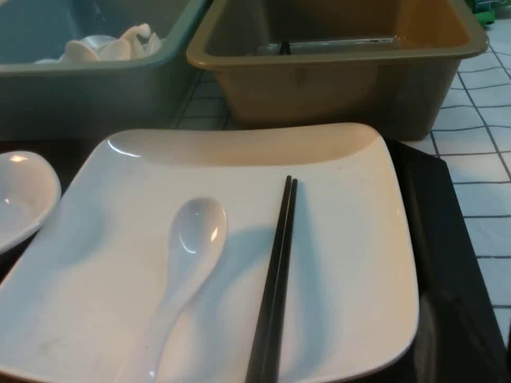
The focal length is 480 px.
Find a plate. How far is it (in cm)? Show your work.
Pixel: (356, 240)
Edge pixels: (18, 262), (412, 251)
Apparent span = sqrt((412 - 18)^2 + (262 - 251)^2) = 394 px
Physical span ≈ 24.5 cm
Depth = focal length * physical span / apparent span = 480 * 24.5 / 394 = 29.8 cm
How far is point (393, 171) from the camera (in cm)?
34.4
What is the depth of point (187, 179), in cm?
38.4
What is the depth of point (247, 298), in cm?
28.9
